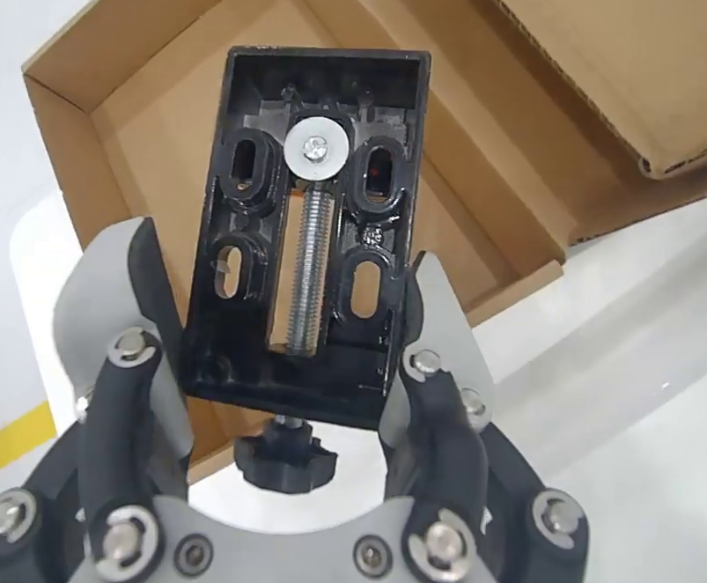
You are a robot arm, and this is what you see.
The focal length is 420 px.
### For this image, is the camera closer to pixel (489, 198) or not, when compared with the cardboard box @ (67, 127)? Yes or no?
Yes

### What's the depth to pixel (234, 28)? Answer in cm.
29.9 cm

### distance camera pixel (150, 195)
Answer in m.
0.298 m

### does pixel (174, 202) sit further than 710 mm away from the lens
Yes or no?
No

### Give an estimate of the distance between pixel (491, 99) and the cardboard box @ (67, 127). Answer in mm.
293 mm

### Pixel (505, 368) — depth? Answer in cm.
24.4 cm

